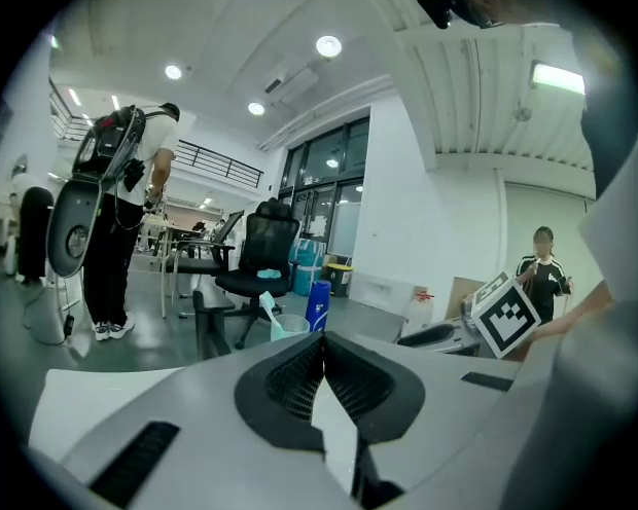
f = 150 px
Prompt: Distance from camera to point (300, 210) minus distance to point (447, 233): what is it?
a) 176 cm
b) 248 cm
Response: b

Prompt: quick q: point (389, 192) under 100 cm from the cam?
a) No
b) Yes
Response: a

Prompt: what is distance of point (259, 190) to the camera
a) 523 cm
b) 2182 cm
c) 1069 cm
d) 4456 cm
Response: a

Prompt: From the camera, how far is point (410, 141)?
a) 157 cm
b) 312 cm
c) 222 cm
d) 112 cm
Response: c

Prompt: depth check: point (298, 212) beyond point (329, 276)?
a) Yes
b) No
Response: a

